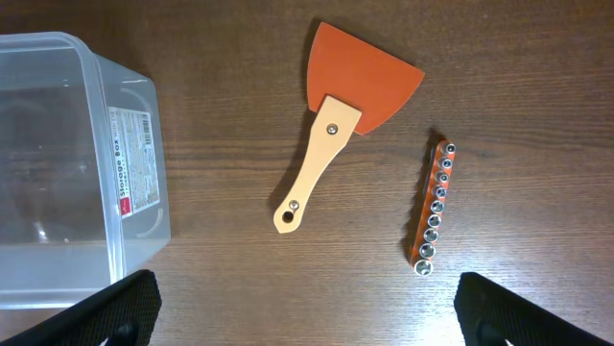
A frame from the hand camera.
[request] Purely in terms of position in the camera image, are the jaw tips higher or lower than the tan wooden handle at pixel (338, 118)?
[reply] lower
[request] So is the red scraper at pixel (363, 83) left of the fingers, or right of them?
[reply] right
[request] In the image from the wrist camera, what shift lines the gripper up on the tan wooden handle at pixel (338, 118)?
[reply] 2.8 centimeters right, 0.1 centimeters up
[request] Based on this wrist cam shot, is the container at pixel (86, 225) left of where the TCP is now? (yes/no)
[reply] yes
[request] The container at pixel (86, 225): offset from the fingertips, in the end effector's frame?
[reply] 22.6 centimeters left, 11.1 centimeters down, 19.4 centimeters forward
